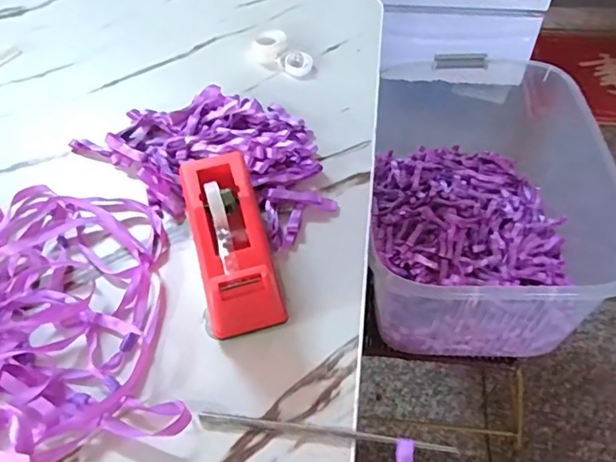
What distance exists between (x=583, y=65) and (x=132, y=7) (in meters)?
1.759

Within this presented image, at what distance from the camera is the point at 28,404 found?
366mm

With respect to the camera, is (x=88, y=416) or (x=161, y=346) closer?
(x=88, y=416)

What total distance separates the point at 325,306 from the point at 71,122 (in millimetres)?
432

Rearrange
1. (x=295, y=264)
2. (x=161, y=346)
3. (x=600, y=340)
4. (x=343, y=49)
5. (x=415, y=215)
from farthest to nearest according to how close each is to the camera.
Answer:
1. (x=600, y=340)
2. (x=415, y=215)
3. (x=343, y=49)
4. (x=295, y=264)
5. (x=161, y=346)

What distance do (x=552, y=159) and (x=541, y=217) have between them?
4.92 inches

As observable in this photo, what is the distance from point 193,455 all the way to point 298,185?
0.271 meters

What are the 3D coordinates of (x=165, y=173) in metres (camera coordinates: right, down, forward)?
(-0.144, -0.058, 0.498)

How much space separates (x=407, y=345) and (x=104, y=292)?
0.506m

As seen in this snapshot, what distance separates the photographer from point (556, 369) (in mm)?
1139

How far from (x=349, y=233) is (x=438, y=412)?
2.544 feet

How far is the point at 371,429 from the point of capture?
1060 mm

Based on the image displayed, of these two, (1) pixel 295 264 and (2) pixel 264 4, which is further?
(2) pixel 264 4

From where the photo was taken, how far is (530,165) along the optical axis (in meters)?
0.961

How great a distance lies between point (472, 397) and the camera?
1.120 m

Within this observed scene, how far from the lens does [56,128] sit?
0.628 metres

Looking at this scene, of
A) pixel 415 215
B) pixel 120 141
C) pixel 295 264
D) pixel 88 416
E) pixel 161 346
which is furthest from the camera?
pixel 415 215

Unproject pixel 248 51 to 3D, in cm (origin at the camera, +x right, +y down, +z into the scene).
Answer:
(-8.1, -24.2, 66.7)

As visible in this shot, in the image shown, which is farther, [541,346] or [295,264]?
[541,346]

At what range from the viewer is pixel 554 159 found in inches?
35.47

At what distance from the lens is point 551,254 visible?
2.644 ft

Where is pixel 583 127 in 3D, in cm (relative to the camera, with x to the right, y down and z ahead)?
(44.9, -16.9, 81.3)

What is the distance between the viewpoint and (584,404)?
43.65 inches
